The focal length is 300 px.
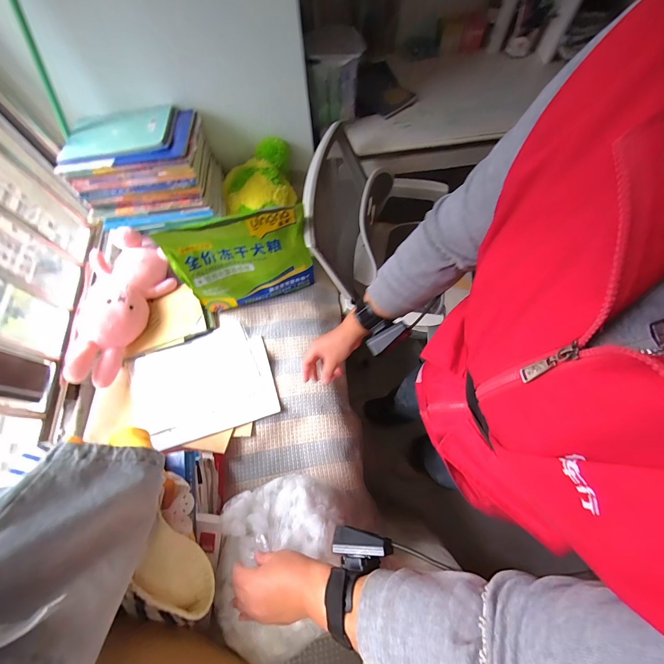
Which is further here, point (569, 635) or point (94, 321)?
point (94, 321)

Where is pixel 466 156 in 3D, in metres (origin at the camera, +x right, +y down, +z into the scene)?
(0.487, -0.635, 1.067)

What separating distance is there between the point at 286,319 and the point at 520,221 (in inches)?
24.94

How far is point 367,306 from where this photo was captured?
477mm

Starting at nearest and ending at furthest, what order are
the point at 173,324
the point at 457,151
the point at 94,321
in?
the point at 94,321
the point at 173,324
the point at 457,151

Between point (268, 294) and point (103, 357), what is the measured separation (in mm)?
417

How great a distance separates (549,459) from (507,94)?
139.1cm

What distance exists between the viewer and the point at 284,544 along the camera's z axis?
18.23 inches

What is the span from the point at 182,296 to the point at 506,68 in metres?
1.470

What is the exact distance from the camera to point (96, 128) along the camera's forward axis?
749 millimetres

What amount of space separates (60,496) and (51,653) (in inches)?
5.50

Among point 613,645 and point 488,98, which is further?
point 488,98

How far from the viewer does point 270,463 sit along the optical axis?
2.152 ft

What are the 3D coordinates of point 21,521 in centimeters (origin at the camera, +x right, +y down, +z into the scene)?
(-32.2, 19.6, 30.7)

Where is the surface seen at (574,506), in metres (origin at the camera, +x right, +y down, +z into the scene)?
(0.155, 0.112, 0.189)

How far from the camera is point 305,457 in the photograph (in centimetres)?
66.2

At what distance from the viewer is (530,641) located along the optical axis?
0.666 feet

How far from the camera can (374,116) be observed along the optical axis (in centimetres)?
99.6

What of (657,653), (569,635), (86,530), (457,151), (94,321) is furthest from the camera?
(457,151)

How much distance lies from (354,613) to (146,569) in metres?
0.289

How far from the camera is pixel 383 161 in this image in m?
0.981

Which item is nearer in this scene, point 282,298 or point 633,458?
point 633,458

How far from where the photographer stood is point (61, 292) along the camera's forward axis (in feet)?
2.434
